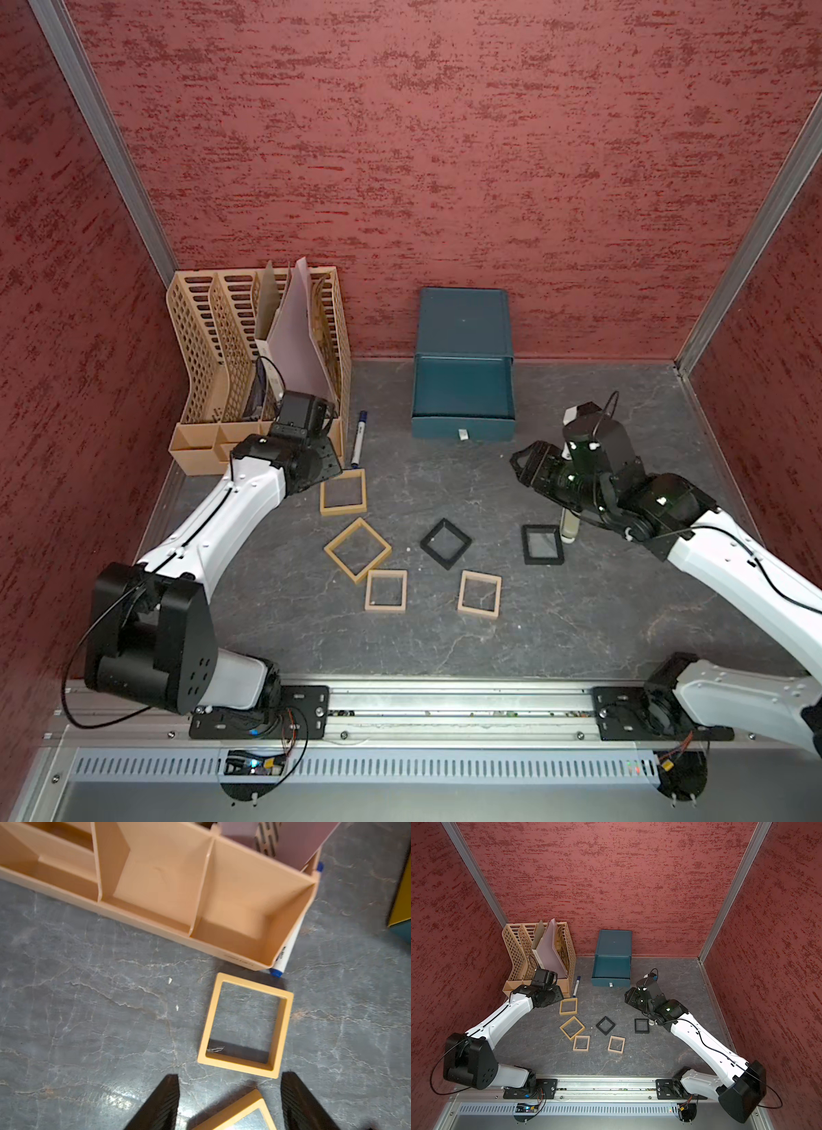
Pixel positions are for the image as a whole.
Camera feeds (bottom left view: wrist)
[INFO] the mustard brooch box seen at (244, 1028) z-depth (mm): 226
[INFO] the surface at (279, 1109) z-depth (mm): 223
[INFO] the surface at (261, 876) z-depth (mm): 153
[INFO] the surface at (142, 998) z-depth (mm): 223
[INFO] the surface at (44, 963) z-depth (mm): 221
